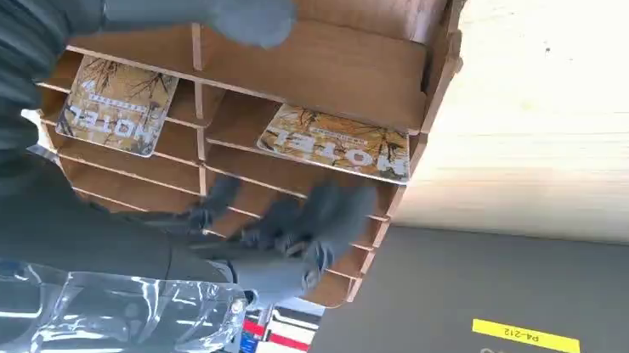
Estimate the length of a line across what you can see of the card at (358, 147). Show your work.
Actual size ≈ 5.5 cm
Opposite edges: (267, 125), (408, 159)
Apparent size = √((408 - 267)² + (159 - 125)²) = 145 px
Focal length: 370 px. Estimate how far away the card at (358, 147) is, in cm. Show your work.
Depth = focal length · actual size / apparent size = 370 · 5.5 / 145 = 14.0 cm
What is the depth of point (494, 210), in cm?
34.4
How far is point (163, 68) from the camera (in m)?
0.17
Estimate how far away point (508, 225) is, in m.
0.36
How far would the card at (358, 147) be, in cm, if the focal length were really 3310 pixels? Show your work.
Depth = focal length · actual size / apparent size = 3310 · 5.5 / 145 = 125.6 cm
